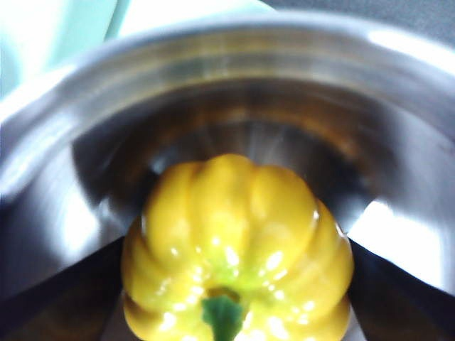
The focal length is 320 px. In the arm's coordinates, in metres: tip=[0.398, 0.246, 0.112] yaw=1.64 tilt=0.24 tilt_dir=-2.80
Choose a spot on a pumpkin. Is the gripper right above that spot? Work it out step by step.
Pumpkin: pixel (237, 248)
Going straight down, the gripper lands at: (235, 246)
Gap right in the picture ≈ 0.002 m
Gap up in the picture ≈ 0.016 m
Picture right, in the arm's axes = (cos(yaw), sin(yaw)) = (cos(1.64), sin(1.64)) = (-0.069, 0.998)
Picture up, in the arm's axes = (-sin(yaw), cos(yaw)) = (-0.998, -0.069)
Move = gap right × picture right + gap up × picture up = 0.002 × (-0.069, 0.998) + 0.016 × (-0.998, -0.069) = (-0.016, 0.001) m
Goal = tip + move = (0.398, 0.246) + (-0.016, 0.001) = (0.382, 0.247) m
Length of the move = √((-0.016)² + 0.001²) = 0.016 m
Lined up (within 0.02 m)? 0.016 < 0.02, so yes
